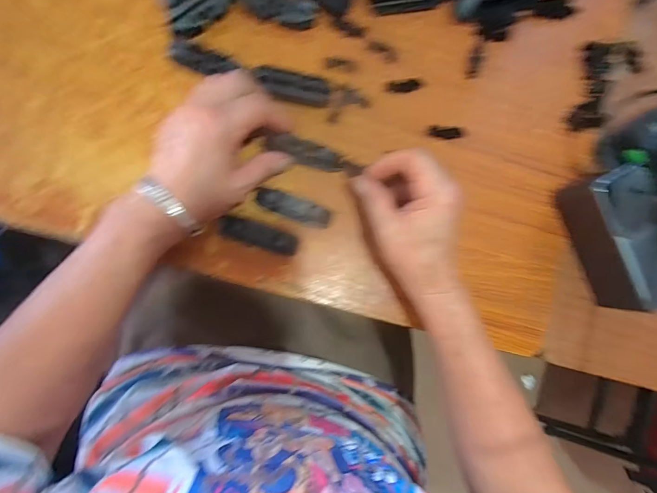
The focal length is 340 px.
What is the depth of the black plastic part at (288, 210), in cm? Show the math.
Edges: (254, 195), (330, 221)
Physical size ≈ 7.3 cm
Size in pixels = √((330 − 254)² + (221 − 195)²) = 80 px
Depth = focal length × physical size / size in pixels = 340 × 7.3 / 80 = 31.0 cm
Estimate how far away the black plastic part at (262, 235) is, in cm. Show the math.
Edges: (218, 222), (297, 248)
Physical size ≈ 7.6 cm
Size in pixels = √((297 − 218)² + (248 − 222)²) = 83 px
Depth = focal length × physical size / size in pixels = 340 × 7.6 / 83 = 31.1 cm
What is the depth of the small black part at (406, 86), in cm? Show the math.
Edges: (385, 88), (423, 84)
Physical size ≈ 3.6 cm
Size in pixels = √((423 − 385)² + (88 − 84)²) = 38 px
Depth = focal length × physical size / size in pixels = 340 × 3.6 / 38 = 32.2 cm
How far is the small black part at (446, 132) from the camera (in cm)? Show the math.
Edges: (427, 132), (464, 134)
Physical size ≈ 3.6 cm
Size in pixels = √((464 − 427)² + (134 − 132)²) = 37 px
Depth = focal length × physical size / size in pixels = 340 × 3.6 / 37 = 33.1 cm
